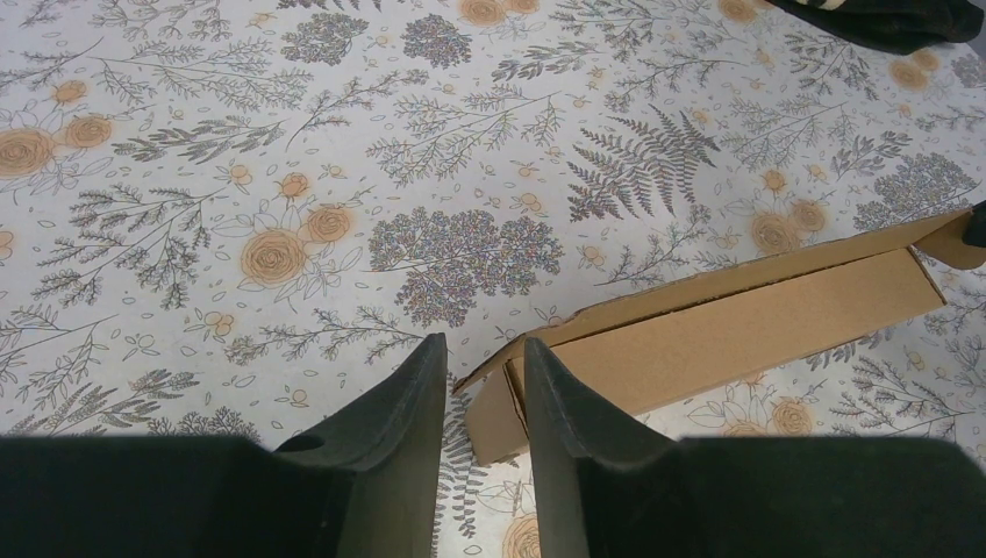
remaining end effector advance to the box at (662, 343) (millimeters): 21
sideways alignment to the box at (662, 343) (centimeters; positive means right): 6
